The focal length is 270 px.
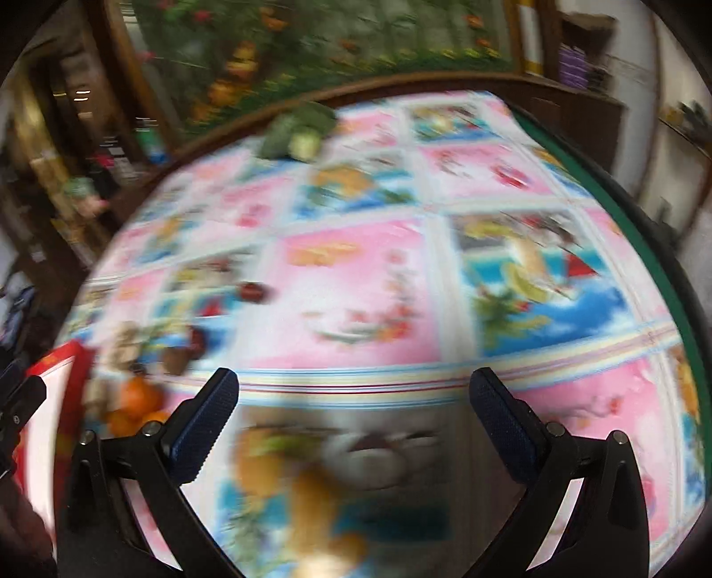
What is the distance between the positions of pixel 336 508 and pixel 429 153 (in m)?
0.35

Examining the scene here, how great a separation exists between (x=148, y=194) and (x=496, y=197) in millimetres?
1639

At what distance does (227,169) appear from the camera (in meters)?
0.44

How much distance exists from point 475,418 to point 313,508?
93 mm

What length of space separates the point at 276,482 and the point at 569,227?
10.97 inches

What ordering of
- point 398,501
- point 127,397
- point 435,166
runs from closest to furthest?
point 398,501 < point 127,397 < point 435,166

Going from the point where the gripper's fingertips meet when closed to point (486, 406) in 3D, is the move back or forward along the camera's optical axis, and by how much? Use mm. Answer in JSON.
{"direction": "back", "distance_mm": 39}

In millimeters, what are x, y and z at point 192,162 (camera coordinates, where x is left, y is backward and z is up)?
(858, -1154, 701)

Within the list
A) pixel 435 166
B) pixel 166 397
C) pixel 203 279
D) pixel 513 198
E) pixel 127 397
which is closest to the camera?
pixel 127 397

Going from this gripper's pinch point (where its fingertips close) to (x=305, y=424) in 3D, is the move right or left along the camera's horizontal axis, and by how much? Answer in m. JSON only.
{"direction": "left", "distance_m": 0.027}

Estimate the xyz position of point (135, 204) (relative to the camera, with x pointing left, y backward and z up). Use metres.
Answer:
(1.279, -1.169, 0.522)

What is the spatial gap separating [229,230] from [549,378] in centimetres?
32.4

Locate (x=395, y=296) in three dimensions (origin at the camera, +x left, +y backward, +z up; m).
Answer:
(-0.027, -0.175, -0.002)

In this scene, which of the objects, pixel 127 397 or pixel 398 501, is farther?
pixel 127 397

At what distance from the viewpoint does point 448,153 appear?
0.29 metres

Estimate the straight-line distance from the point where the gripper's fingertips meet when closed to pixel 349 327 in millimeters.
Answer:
43

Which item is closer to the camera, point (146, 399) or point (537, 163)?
point (146, 399)

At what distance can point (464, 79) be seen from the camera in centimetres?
80.4

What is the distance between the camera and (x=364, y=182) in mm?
279

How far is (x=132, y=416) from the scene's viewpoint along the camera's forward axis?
13.6 centimetres

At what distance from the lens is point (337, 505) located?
0.10 m

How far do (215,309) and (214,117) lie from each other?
135.0 centimetres

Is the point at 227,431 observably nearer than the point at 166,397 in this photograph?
Yes

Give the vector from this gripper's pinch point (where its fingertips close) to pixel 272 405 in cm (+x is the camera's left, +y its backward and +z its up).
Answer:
(4.8, -1.8, -2.9)

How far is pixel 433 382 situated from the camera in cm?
13.4

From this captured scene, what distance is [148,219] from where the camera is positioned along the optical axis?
1.403ft

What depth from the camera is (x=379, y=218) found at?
23.1 centimetres
